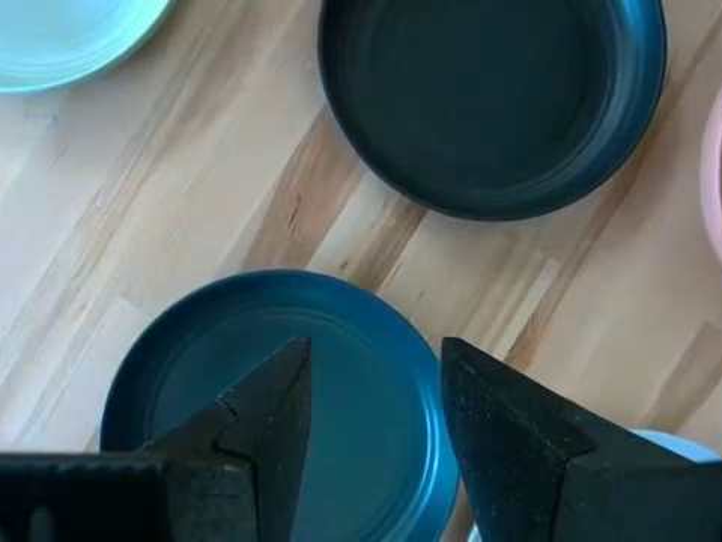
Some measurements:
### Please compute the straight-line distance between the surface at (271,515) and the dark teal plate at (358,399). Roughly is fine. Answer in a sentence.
It's about 0.23 m.

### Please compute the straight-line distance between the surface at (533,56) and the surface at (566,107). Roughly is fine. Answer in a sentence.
It's about 0.04 m.

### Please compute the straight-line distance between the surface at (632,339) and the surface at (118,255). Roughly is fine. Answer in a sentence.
It's about 0.32 m.

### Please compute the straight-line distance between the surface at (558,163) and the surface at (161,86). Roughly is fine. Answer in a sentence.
It's about 0.24 m.

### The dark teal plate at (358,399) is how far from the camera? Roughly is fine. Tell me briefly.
Around 0.29 m.

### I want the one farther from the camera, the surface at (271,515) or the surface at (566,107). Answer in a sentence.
The surface at (566,107) is the farther one.

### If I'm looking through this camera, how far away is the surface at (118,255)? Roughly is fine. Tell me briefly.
About 0.29 m from the camera.

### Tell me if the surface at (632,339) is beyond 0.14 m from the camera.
Yes.

